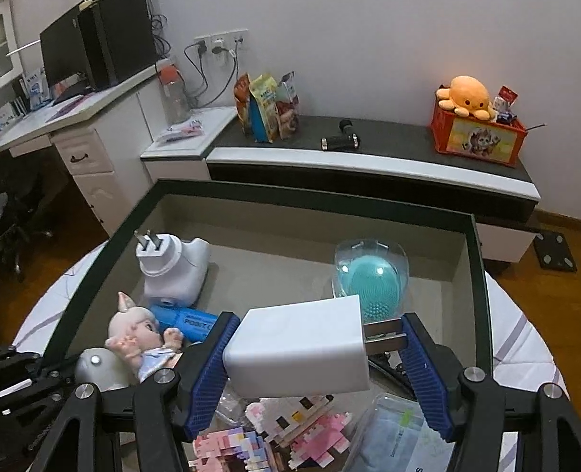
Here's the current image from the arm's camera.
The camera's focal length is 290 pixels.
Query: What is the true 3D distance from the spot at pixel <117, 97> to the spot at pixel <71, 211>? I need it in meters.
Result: 1.23 meters.
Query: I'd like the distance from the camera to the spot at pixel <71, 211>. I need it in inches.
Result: 64 inches.
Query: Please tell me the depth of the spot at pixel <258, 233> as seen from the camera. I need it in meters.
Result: 0.26 meters.
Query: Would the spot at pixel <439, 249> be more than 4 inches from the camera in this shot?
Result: Yes.
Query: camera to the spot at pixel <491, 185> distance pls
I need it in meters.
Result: 0.76 meters.
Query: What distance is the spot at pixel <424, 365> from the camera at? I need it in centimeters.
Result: 8 centimeters.
